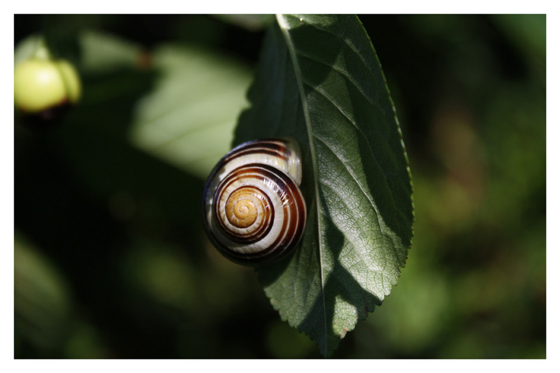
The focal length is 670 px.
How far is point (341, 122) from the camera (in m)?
0.104
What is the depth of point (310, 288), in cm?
10.6
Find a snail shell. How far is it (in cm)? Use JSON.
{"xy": [255, 201], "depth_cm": 11.2}
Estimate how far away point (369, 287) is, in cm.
10.2
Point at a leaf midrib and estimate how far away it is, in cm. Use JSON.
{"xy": [312, 154], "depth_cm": 10.6}
